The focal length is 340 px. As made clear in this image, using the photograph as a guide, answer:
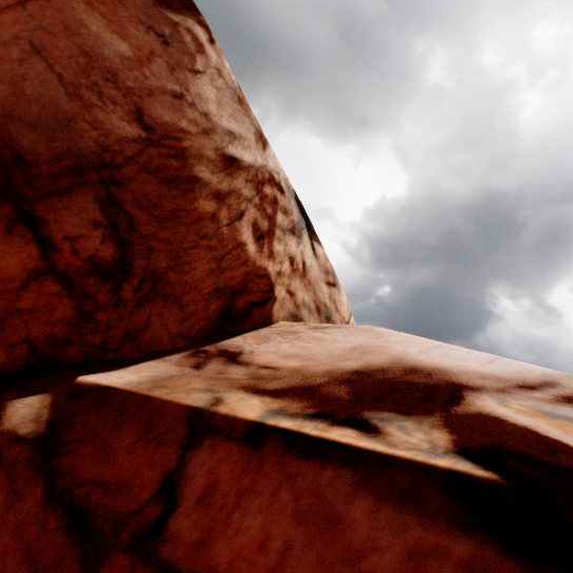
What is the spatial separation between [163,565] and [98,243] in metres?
4.31

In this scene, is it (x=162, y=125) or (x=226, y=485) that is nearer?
(x=226, y=485)

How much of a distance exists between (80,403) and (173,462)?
2.04m

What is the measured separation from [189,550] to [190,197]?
5022 mm

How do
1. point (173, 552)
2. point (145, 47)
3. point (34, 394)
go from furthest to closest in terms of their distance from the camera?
point (145, 47) > point (34, 394) > point (173, 552)

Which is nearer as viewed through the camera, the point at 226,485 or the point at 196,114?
the point at 226,485

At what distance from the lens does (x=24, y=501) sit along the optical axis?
137 inches

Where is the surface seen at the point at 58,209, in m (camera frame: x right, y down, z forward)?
(-3.30, -1.13, 5.04)

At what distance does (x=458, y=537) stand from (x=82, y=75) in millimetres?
7178

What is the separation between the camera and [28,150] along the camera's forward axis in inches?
191

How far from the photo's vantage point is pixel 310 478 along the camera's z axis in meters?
2.73

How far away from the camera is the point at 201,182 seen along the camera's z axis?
625 cm

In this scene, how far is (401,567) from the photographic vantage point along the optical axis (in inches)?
84.8

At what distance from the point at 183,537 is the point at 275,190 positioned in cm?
656

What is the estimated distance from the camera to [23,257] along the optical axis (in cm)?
505

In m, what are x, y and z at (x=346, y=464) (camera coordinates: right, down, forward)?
(0.47, 1.37, 2.68)

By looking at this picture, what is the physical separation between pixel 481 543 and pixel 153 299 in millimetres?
5418

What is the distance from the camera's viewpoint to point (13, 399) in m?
4.68

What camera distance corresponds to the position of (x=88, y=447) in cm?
391

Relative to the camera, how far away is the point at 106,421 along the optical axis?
421 cm

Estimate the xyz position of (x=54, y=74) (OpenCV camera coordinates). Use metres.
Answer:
(-3.47, -3.19, 5.09)

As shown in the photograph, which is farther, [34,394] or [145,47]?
[145,47]

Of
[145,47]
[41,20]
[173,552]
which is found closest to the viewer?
[173,552]
